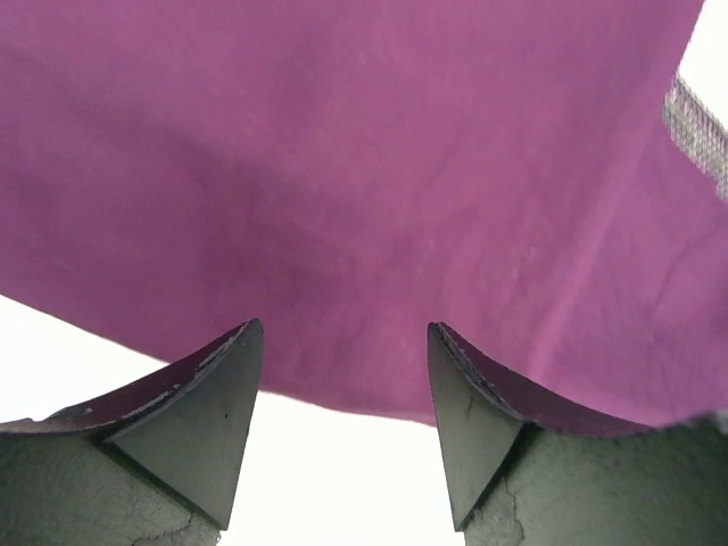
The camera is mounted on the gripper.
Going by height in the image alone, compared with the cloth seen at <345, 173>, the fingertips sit lower.
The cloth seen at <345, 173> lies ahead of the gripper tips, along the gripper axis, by 0.089 meters.
